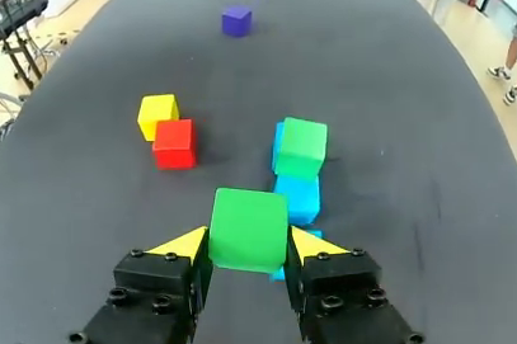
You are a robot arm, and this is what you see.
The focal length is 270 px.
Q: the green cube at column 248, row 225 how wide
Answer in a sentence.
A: The width across the green cube at column 248, row 225 works out to 28 millimeters.
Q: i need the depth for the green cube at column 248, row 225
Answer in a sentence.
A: The distance from the camera to the green cube at column 248, row 225 is 93 millimeters.
